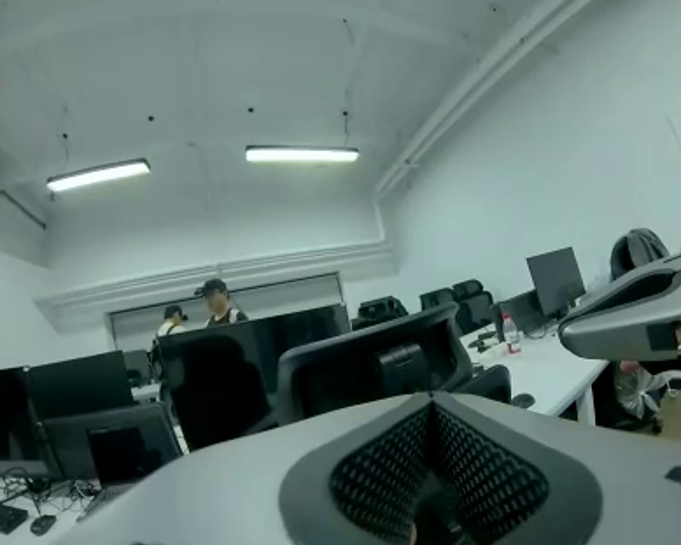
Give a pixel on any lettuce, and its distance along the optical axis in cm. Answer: I don't see the lettuce anywhere in the frame.
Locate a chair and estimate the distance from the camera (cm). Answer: (x=377, y=361), 32 centimeters
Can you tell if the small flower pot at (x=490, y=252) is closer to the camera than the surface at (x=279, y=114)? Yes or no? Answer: The camera can't see the small flower pot from here.
